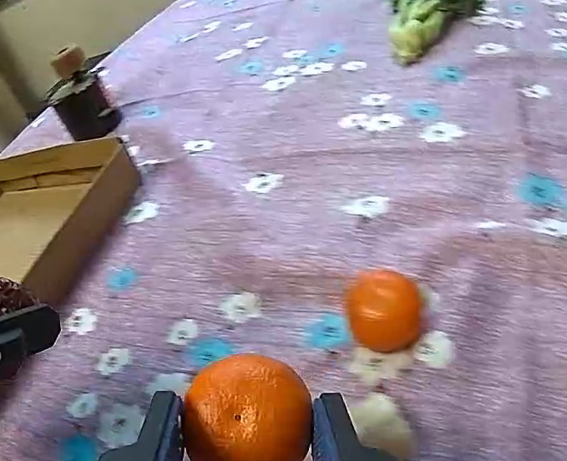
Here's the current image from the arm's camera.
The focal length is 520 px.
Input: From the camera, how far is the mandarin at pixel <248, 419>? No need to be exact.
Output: 0.11m, roughly.
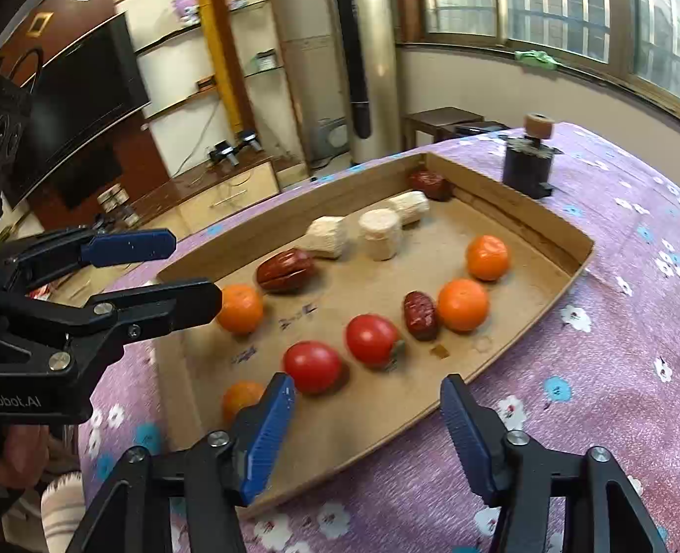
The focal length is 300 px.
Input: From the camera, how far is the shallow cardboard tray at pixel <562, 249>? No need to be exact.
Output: 0.20m, roughly.
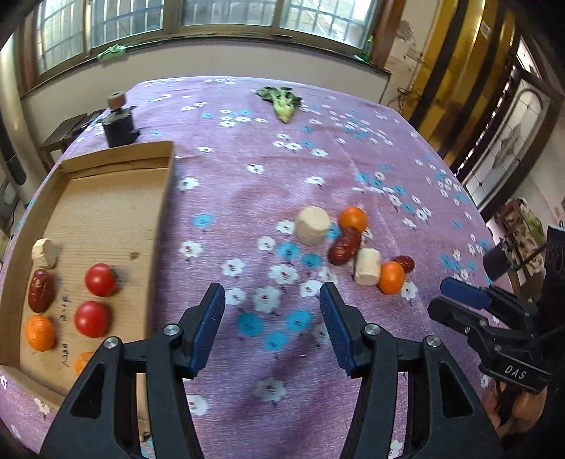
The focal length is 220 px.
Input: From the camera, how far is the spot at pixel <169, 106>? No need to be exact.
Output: 0.38m, roughly.
